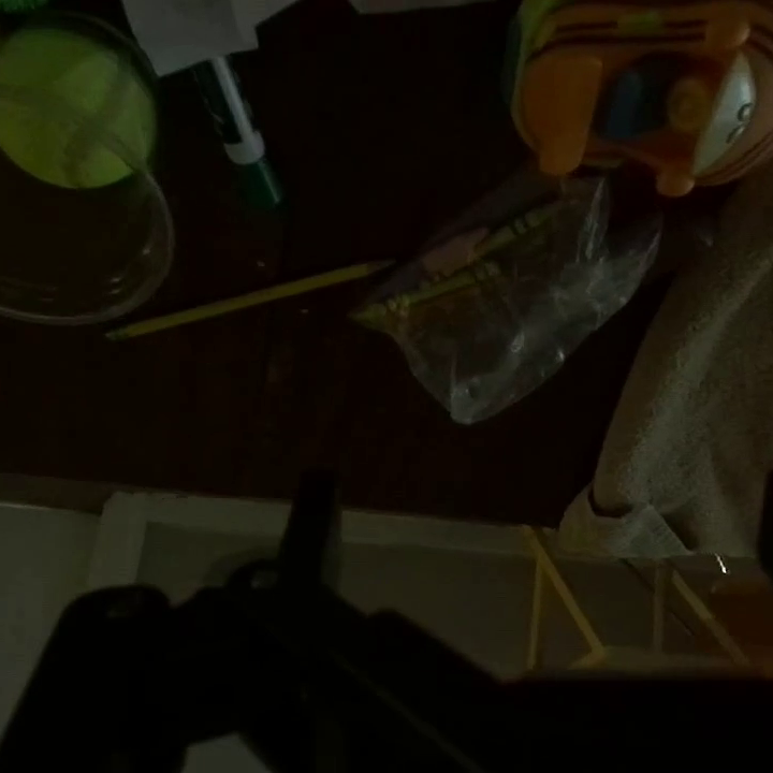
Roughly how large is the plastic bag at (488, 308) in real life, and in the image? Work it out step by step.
Physical size ≈ 13.6 cm
Endpoints: (417, 378), (608, 192)
Apparent size = √((608 − 417)² + (378 − 192)²) = 267 px
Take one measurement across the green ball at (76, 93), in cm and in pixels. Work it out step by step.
Physical size ≈ 5.5 cm
Endpoints: (42, 180), (97, 41)
Apparent size = √((97 − 42)² + (180 − 41)²) = 149 px
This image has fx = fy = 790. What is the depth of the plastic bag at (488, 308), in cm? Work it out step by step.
Depth = focal length × physical size ÷ apparent size = 790 × 13.6 ÷ 267 = 40.2 cm
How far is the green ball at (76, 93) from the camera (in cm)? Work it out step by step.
Depth = focal length × physical size ÷ apparent size = 790 × 5.5 ÷ 149 = 29.2 cm
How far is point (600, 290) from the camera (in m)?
0.371
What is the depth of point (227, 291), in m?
0.426
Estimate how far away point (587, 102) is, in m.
0.286
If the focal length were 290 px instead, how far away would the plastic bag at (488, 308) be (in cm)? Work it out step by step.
Depth = focal length × physical size ÷ apparent size = 290 × 13.6 ÷ 267 = 14.8 cm
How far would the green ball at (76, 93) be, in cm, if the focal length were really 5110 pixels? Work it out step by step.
Depth = focal length × physical size ÷ apparent size = 5110 × 5.5 ÷ 149 = 188.6 cm
